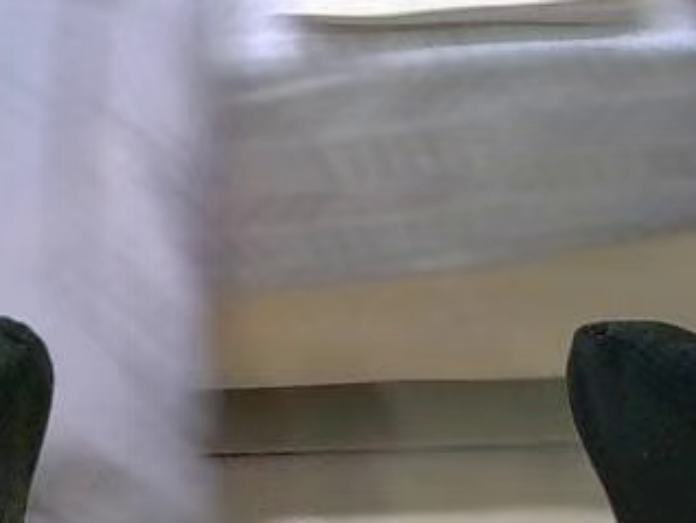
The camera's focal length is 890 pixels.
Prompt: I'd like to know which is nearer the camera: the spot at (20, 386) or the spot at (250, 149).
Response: spot at (20, 386)

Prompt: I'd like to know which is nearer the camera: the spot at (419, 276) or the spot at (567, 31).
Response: spot at (567, 31)

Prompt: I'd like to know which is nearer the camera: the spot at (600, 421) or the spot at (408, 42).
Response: spot at (600, 421)

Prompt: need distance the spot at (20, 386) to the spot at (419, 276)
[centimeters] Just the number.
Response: 56.1

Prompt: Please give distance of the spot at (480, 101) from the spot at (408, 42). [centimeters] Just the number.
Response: 5.9

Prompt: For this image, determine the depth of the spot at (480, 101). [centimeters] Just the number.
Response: 53.0

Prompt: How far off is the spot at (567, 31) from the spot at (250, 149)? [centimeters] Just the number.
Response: 19.1

